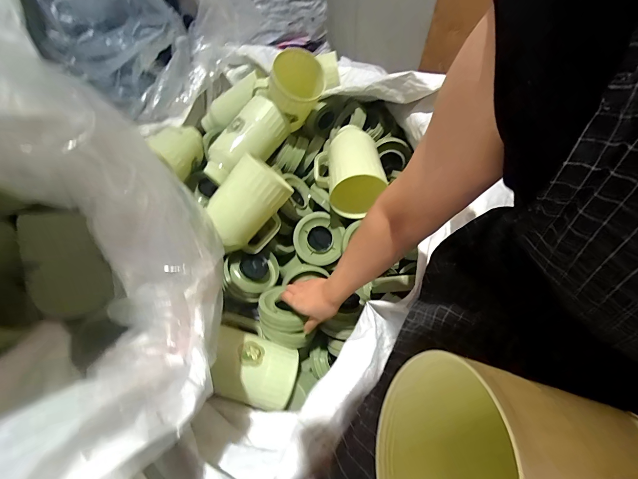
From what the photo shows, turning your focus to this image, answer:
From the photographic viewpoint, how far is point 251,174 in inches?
26.10

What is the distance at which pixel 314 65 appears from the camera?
0.884 meters

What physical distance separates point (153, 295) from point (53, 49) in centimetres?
88.8

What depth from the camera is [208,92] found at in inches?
41.84

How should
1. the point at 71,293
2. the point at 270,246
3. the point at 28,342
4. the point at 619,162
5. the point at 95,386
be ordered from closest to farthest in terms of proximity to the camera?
the point at 619,162 < the point at 95,386 < the point at 28,342 < the point at 71,293 < the point at 270,246

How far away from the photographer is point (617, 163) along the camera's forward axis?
0.175 metres

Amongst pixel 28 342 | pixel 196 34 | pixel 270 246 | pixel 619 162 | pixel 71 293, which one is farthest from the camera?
pixel 196 34

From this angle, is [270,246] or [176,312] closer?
[176,312]

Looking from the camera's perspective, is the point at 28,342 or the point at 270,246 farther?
the point at 270,246

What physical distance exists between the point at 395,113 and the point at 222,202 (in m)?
0.656

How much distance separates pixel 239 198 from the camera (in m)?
0.663

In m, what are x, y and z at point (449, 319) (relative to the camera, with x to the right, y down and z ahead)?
(0.155, 0.095, 0.368)

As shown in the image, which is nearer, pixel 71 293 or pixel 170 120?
pixel 71 293

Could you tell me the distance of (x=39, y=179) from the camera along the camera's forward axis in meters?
0.312

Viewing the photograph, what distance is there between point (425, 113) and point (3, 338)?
88.4 centimetres

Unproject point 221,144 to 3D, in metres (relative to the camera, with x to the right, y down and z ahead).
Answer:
(-0.247, -0.240, 0.788)

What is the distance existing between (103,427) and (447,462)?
0.332 meters

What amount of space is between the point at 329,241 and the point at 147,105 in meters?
0.740

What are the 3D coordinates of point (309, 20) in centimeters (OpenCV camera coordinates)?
(-4.7, -108.7, 154.4)

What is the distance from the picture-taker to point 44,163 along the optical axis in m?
0.301

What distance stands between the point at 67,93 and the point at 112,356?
0.305 meters

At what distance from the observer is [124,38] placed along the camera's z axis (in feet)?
3.118

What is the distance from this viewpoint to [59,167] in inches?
12.23
